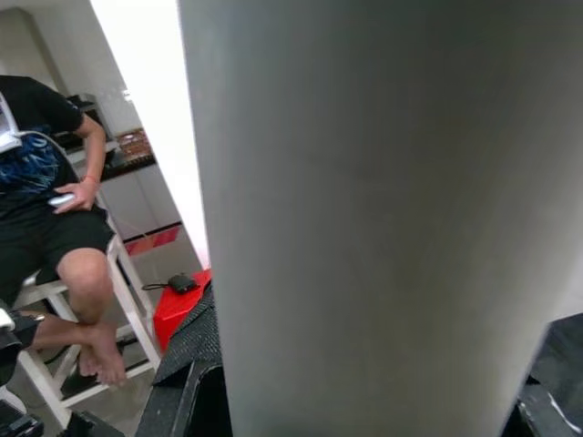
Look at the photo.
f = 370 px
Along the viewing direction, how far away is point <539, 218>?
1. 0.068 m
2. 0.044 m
2

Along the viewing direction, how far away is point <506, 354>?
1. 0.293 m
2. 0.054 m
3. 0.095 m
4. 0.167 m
2

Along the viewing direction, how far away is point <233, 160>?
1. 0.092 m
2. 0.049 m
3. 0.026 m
2

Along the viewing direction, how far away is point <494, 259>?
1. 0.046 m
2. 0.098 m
1

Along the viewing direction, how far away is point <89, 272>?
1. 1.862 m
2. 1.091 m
2

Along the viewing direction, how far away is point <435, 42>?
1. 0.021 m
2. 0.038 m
2

